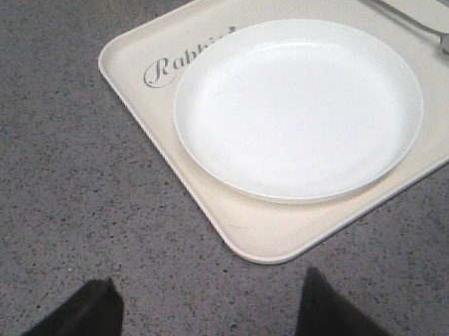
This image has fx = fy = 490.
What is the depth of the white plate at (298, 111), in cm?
36.1
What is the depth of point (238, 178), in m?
0.350
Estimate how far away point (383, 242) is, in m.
0.317
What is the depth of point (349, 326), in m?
0.094
